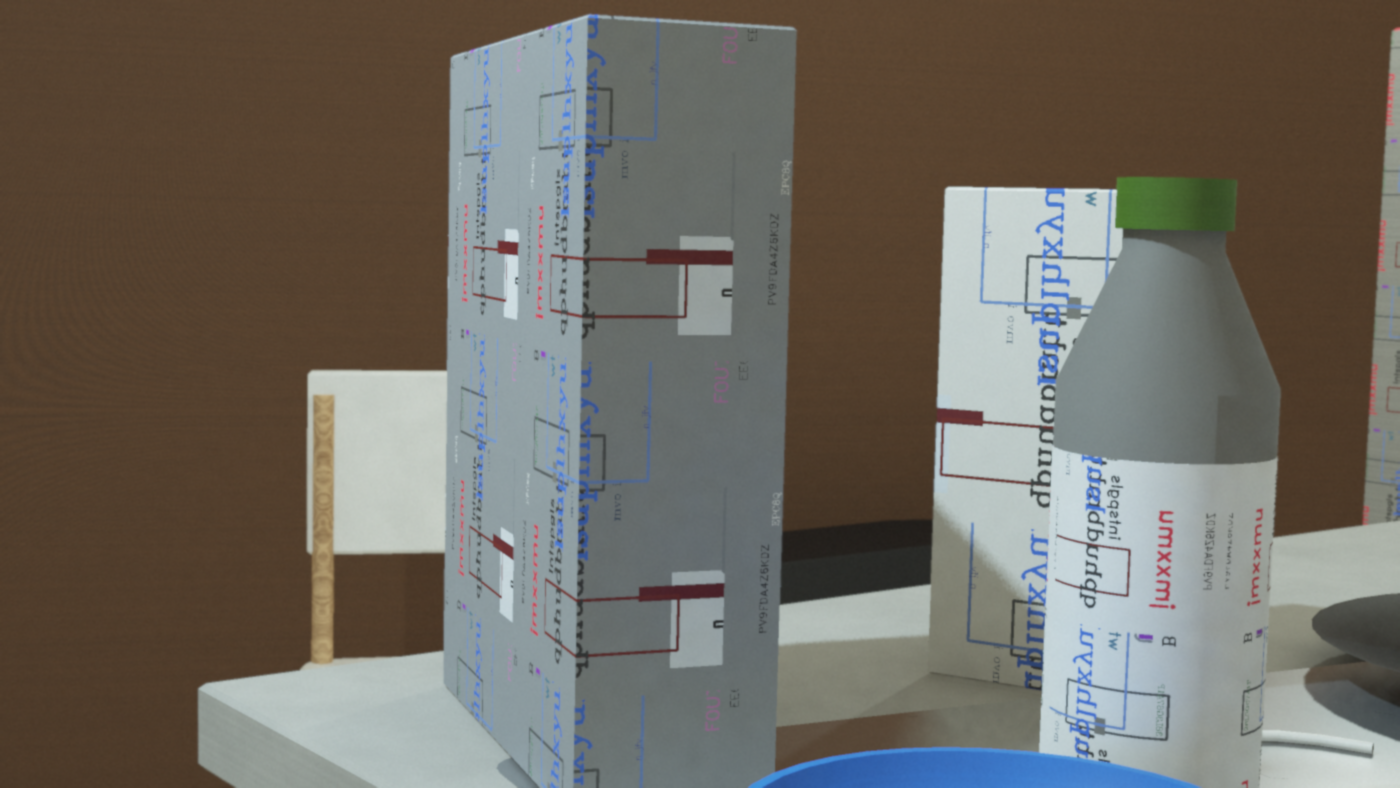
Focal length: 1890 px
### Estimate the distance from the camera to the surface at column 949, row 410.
about 66.5 centimetres

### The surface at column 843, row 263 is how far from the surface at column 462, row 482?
about 278.8 centimetres

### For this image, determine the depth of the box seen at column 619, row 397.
about 49.2 centimetres

